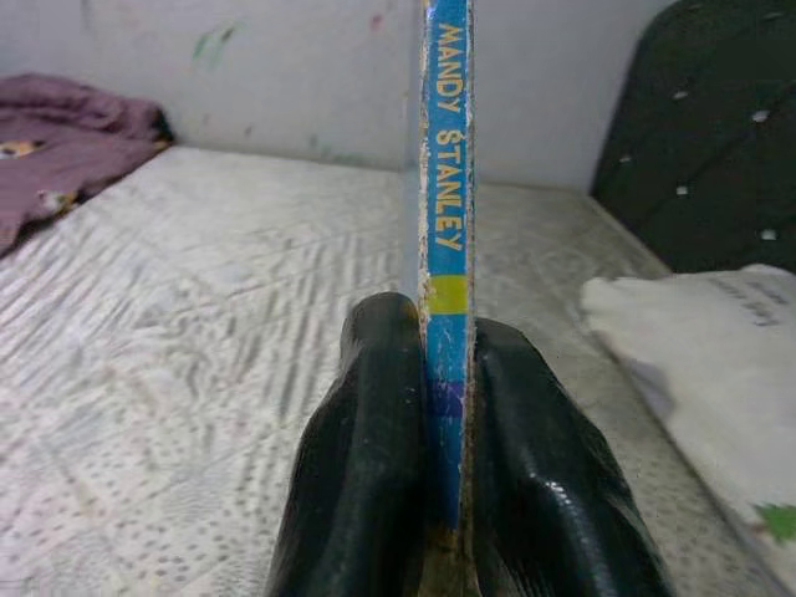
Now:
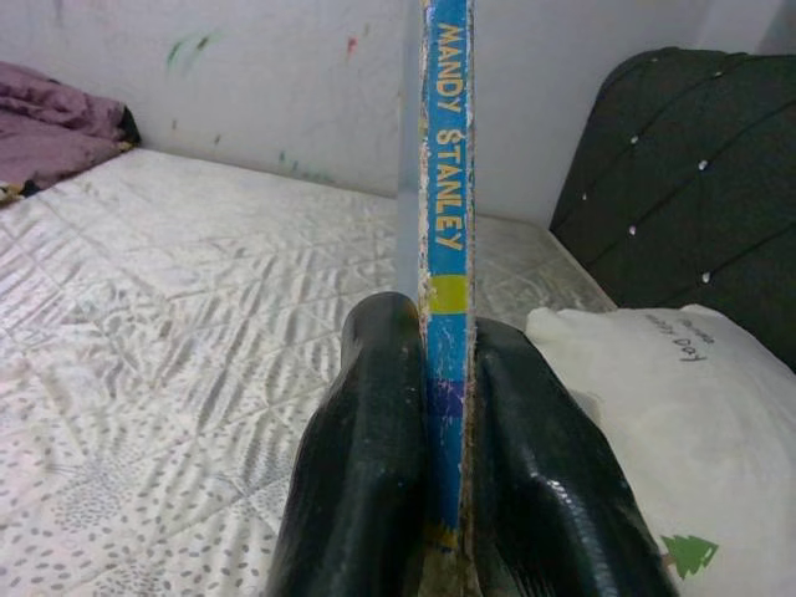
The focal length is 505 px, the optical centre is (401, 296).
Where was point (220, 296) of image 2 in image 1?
[278, 289]
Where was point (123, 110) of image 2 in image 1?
[156, 109]
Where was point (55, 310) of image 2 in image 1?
[126, 315]
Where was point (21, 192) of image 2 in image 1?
[75, 201]
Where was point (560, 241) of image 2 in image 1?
[603, 207]
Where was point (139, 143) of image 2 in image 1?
[174, 141]
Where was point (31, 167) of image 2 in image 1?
[80, 175]
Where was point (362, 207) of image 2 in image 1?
[397, 187]
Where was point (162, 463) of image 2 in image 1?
[252, 457]
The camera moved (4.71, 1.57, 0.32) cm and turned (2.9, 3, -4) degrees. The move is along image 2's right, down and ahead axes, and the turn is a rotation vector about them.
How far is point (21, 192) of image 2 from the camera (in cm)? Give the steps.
Same point in image 1: (75, 201)
Lens distortion: small
Corrected for the turn = (75, 201) rotated by (-2.9, -3, 4) degrees = (46, 200)
Parallax in x = 46 - 21 = 25 px
Pixels from centre = 46 - 401 = -355 px
Depth = (focal length × move right - pixels from centre × move ahead) / parallax = (505 × 4.71 - (-355) × 0.32) / 25 = (2378.55 - (-113.6)) / 25 = 2492.15 / 25 = 99.7 cm
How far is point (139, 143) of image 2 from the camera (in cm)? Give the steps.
Same point in image 1: (174, 141)
Lens distortion: small
Corrected for the turn = (174, 141) rotated by (-2.9, -3, 4) degrees = (156, 149)
Parallax in x = 156 - 139 = 17 px
Pixels from centre = 156 - 401 = -245 px
Depth = (focal length × move right - pixels from centre × move ahead) / parallax = (505 × 4.71 - (-245) × 0.32) / 17 = (2378.55 - (-78.4)) / 17 = 2456.95 / 17 = 144.5 cm
